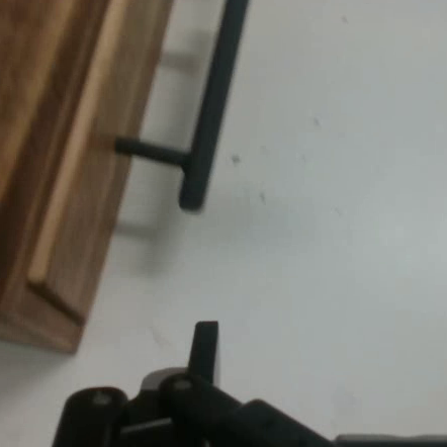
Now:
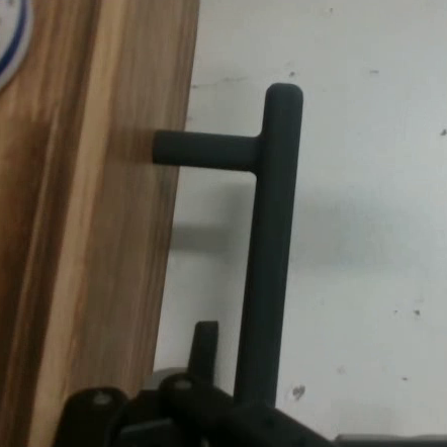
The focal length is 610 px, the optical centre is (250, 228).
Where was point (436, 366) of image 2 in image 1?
[325, 154]
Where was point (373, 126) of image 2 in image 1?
[303, 13]
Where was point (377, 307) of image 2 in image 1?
[293, 117]
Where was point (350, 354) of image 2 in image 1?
[272, 142]
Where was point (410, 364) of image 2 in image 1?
[309, 151]
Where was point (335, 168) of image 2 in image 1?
[276, 33]
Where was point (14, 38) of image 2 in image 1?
out of view
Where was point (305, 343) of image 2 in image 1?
[244, 132]
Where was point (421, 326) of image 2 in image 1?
[319, 130]
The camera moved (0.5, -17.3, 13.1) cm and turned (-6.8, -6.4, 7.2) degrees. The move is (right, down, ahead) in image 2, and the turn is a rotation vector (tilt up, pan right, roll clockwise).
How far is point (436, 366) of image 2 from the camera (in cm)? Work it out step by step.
Match in image 1: (325, 154)
Lens distortion: small
With the camera's turn undone = (325, 154) rotated by (6.8, 6.4, -7.2) degrees = (383, 63)
Disparity in y = 63 - 366 = -303 px
Pixels from centre = 63 - 228 = -165 px
Depth = (focal length · move down - pixels from centre · move ahead) / disparity = (610 · (-17.3) - (-165) · 13.1) / (-303) = (-10553 - (-2161.5)) / (-303) = -8391.5 / (-303) = 27.7 cm
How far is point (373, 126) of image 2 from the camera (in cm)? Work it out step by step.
Match in image 1: (303, 13)
Lens distortion: small
With the camera's turn undone = (303, 13) rotated by (6.8, 6.4, -7.2) degrees = (343, -86)
Disparity in y = -86 - 126 = -212 px
Pixels from centre = -86 - 228 = -314 px
Depth = (focal length · move down - pixels from centre · move ahead) / disparity = (610 · (-17.3) - (-314) · 13.1) / (-212) = (-10553 - (-4113.4)) / (-212) = -6439.6 / (-212) = 30.4 cm
